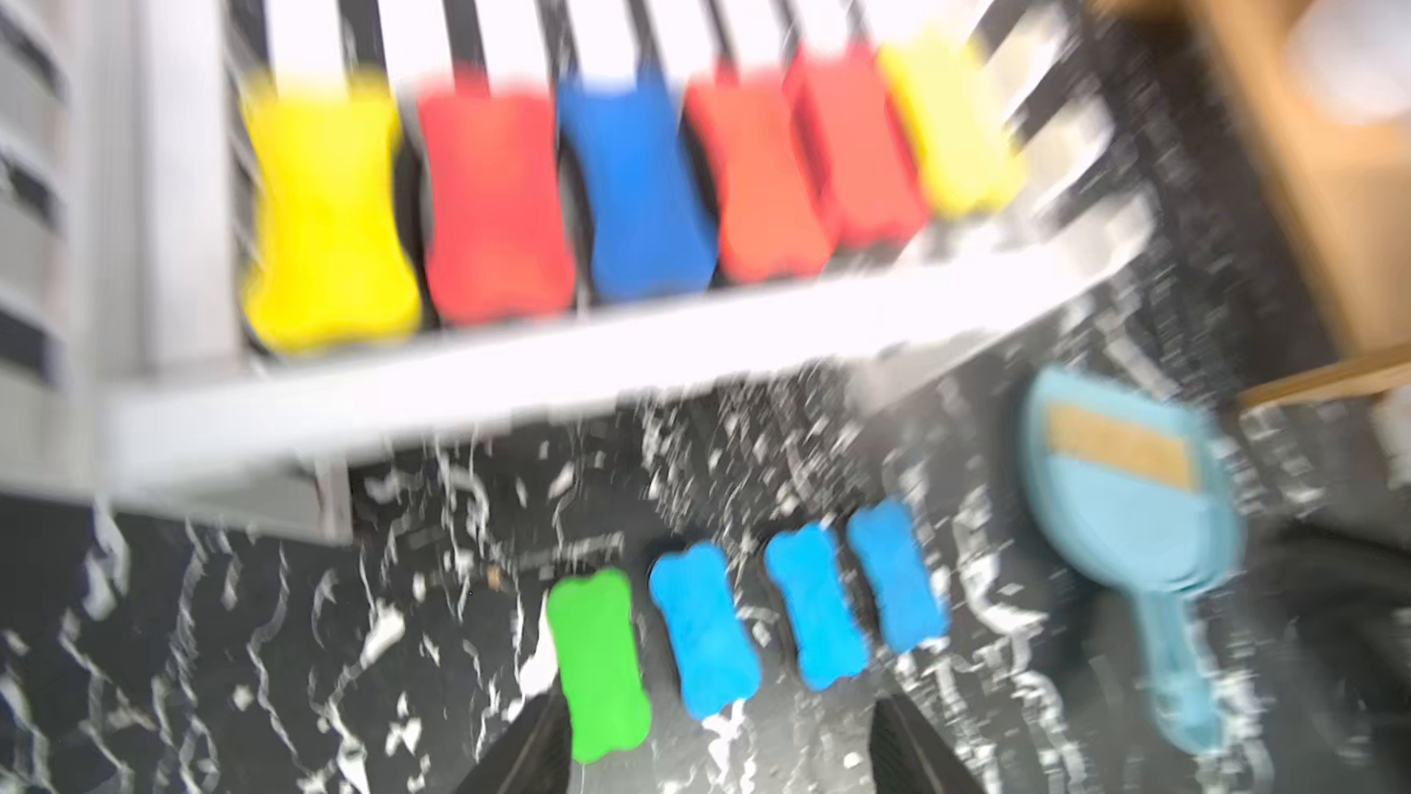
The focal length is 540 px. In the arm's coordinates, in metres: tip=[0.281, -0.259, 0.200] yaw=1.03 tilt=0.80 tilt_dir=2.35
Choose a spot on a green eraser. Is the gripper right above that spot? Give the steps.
Green eraser: at (588, 604)
Spot straight below the gripper: (634, 647)
Offset right in the image ~ -0.022 m
Offset up in the image ~ 0.017 m
Image right, in the arm's axes = (cos(yaw), sin(yaw)) = (cos(1.03), sin(1.03)) = (0.515, 0.857)
Image up, in the arm's axes = (-sin(yaw), cos(yaw)) = (-0.857, 0.515)
Move = offset right * image right + offset up * image up = -0.022 * (0.515, 0.857) + 0.017 * (-0.857, 0.515) = (-0.026, -0.010) m
Goal = tip + move = (0.281, -0.259) + (-0.026, -0.010) = (0.255, -0.269) m
Length of the move = sqrt((-0.026)**2 + (-0.010)**2) = 0.028 m
Lined up (within 0.02 m)? 0.028 >= 0.02, so no
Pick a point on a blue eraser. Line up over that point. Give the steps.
Blue eraser: at (690, 587)
Spot straight below the gripper: (634, 647)
Offset right in the image ~ 0.025 m
Offset up in the image ~ 0.024 m
Image right, in the arm's axes = (cos(yaw), sin(yaw)) = (cos(1.03), sin(1.03)) = (0.515, 0.857)
Image up, in the arm's axes = (-sin(yaw), cos(yaw)) = (-0.857, 0.515)
Move = offset right * image right + offset up * image up = 0.025 * (0.515, 0.857) + 0.024 * (-0.857, 0.515) = (-0.008, 0.034) m
Goal = tip + move = (0.281, -0.259) + (-0.008, 0.034) = (0.273, -0.225) m
Length of the move = sqrt((-0.008)**2 + 0.034**2) = 0.035 m
Already lined up (within 0.02 m)? 0.035 >= 0.02, so no
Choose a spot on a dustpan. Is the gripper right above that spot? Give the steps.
Dustpan: at (1155, 540)
Spot straight below the gripper: (634, 647)
Offset right in the image ~ 0.317 m
Offset up in the image ~ 0.051 m
Image right, in the arm's axes = (cos(yaw), sin(yaw)) = (cos(1.03), sin(1.03)) = (0.515, 0.857)
Image up, in the arm's axes = (-sin(yaw), cos(yaw)) = (-0.857, 0.515)
Move = offset right * image right + offset up * image up = 0.317 * (0.515, 0.857) + 0.051 * (-0.857, 0.515) = (0.120, 0.298) m
Goal = tip + move = (0.281, -0.259) + (0.120, 0.298) = (0.401, 0.039) m
Length of the move = sqrt(0.120**2 + 0.298**2) = 0.321 m
Lined up (within 0.02 m)? 0.321 >= 0.02, so no
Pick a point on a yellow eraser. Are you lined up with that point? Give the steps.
Yellow eraser: at (329, 291)
Spot straight below the gripper: (634, 647)
Offset right in the image ~ -0.091 m
Offset up in the image ~ 0.087 m
Image right, in the arm's axes = (cos(yaw), sin(yaw)) = (cos(1.03), sin(1.03)) = (0.515, 0.857)
Image up, in the arm's axes = (-sin(yaw), cos(yaw)) = (-0.857, 0.515)
Move = offset right * image right + offset up * image up = -0.091 * (0.515, 0.857) + 0.087 * (-0.857, 0.515) = (-0.121, -0.033) m
Goal = tip + move = (0.281, -0.259) + (-0.121, -0.033) = (0.160, -0.292) m
Length of the move = sqrt((-0.121)**2 + (-0.033)**2) = 0.125 m
Lined up (within 0.02 m)? 0.125 >= 0.02, so no
